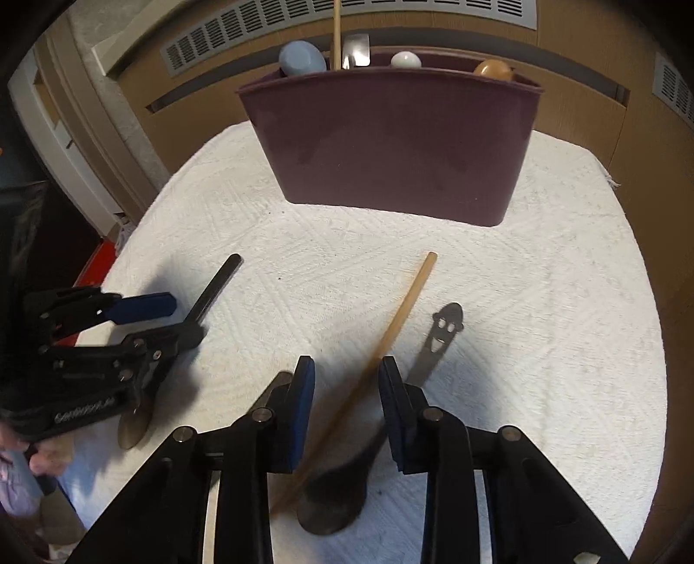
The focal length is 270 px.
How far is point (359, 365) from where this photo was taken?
0.134 m

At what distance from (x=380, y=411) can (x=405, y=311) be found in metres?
0.056

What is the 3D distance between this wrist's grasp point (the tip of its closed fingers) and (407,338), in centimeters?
3.5

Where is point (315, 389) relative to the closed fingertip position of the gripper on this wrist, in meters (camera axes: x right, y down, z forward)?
(-0.016, 0.012, 0.002)

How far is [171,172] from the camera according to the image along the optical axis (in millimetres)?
558

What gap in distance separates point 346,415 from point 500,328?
0.094m

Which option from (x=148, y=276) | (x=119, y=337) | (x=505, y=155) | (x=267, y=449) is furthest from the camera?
(x=148, y=276)

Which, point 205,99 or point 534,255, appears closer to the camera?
point 534,255

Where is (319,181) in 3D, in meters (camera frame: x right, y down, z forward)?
(-0.019, -0.082, 0.181)

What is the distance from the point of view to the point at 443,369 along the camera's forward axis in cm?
12.4

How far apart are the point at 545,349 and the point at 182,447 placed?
0.558ft

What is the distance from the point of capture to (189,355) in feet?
0.502

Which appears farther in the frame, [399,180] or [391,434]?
[399,180]

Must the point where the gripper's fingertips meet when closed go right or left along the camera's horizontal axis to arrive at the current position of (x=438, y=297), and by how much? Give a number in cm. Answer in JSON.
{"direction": "right", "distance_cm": 5.2}

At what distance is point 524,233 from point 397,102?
0.124 m

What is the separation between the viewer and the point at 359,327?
5.68 inches

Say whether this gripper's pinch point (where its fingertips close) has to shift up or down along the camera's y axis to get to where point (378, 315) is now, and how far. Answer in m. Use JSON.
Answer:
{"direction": "up", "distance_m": 0.025}

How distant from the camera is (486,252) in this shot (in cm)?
15.5

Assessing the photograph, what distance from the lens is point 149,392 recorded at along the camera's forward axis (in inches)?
5.32

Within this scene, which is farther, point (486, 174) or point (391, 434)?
point (486, 174)

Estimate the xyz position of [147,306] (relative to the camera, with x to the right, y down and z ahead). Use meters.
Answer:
(-0.143, 0.008, 0.154)

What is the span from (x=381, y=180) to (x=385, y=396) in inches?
5.21

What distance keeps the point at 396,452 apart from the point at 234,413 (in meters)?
0.097

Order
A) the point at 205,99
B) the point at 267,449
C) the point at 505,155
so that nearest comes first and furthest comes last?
the point at 267,449 < the point at 505,155 < the point at 205,99

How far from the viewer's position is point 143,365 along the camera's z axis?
0.355 ft

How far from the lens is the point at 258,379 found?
138 mm

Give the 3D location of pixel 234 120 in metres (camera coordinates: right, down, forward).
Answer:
(-0.207, -0.322, 0.386)
